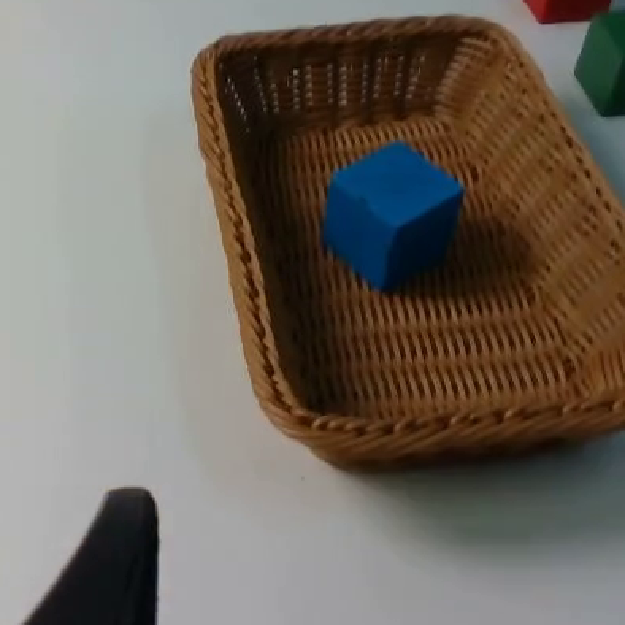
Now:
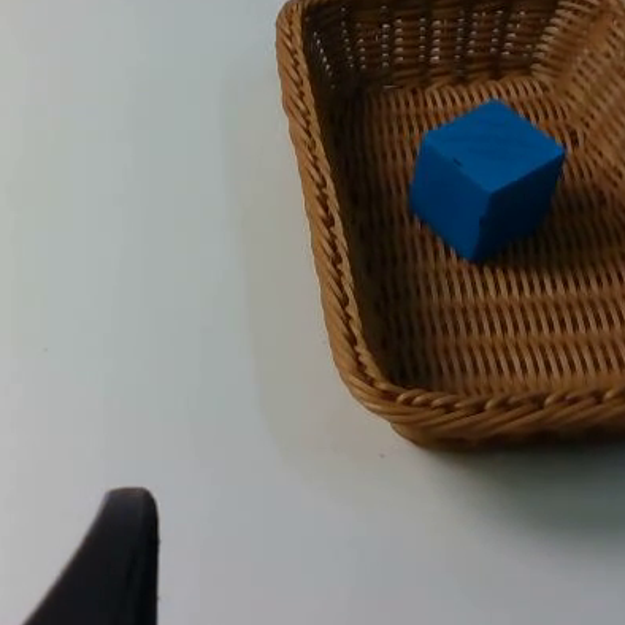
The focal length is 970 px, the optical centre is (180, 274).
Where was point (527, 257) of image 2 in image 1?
[433, 286]
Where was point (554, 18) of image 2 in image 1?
[452, 62]
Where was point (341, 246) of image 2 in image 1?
[258, 281]
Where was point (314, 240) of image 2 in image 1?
[232, 276]
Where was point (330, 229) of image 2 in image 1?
[247, 264]
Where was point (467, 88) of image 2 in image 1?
[373, 128]
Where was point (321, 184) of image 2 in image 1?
[237, 223]
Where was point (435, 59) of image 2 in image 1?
[343, 102]
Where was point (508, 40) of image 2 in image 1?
[410, 84]
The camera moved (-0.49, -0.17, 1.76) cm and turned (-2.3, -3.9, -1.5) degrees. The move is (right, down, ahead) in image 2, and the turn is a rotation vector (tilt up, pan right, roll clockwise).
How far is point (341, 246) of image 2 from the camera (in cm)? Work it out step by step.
Match in image 1: (258, 281)
Lens distortion: small
Corrected for the turn = (258, 281) rotated by (2.3, 3.9, 1.5) degrees = (325, 245)
Shift in x = 325 - 341 = -16 px
Pixels from centre = 325 - 180 = 145 px
Depth = (focal length * move right - pixels from centre * move ahead) / shift = (970 * (-0.49) - 145 * 1.76) / (-16) = (-475.3 - 255.2) / (-16) = -730.5 / (-16) = 45.7 cm
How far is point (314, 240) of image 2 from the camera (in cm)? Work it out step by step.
Match in image 1: (232, 276)
Lens distortion: small
Corrected for the turn = (232, 276) rotated by (2.3, 3.9, 1.5) degrees = (299, 239)
Shift in x = 299 - 314 = -15 px
Pixels from centre = 299 - 180 = 119 px
Depth = (focal length * move right - pixels from centre * move ahead) / shift = (970 * (-0.49) - 119 * 1.76) / (-15) = (-475.3 - 209.44) / (-15) = -684.74 / (-15) = 45.6 cm
